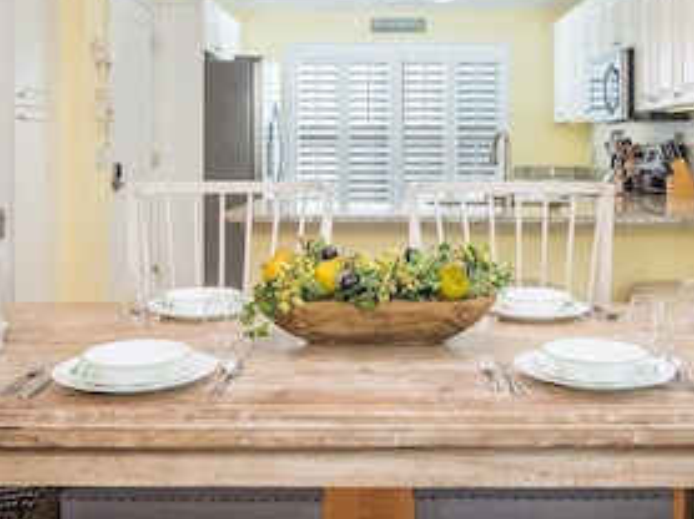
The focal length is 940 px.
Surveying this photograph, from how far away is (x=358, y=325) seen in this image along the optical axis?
5.80ft

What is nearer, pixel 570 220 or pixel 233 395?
pixel 233 395

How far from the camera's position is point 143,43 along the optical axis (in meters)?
5.38

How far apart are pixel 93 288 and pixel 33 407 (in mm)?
3405

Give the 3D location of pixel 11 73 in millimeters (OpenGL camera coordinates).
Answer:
(-1464, 818, -4085)

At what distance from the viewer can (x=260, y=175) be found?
236 inches

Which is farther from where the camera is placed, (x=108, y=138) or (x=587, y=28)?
(x=587, y=28)

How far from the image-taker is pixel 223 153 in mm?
5775

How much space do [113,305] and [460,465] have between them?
3.85 ft

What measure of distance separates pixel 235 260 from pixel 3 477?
400cm

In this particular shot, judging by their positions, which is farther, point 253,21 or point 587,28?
point 253,21

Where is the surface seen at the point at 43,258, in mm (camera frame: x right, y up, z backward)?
(-1410, 15, -4425)

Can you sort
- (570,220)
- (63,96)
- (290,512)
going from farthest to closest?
1. (63,96)
2. (570,220)
3. (290,512)

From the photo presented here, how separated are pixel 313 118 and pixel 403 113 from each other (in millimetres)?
706

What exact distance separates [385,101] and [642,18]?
109 inches

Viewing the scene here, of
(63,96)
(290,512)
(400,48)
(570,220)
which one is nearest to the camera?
(290,512)

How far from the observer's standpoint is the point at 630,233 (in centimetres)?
372

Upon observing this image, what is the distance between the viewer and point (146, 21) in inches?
213

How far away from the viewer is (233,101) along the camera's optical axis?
5754mm

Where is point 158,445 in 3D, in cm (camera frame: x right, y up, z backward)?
(-27, -27, -140)

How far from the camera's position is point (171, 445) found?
140cm

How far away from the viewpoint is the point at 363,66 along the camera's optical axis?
23.8 feet

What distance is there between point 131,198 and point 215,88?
3.29 metres
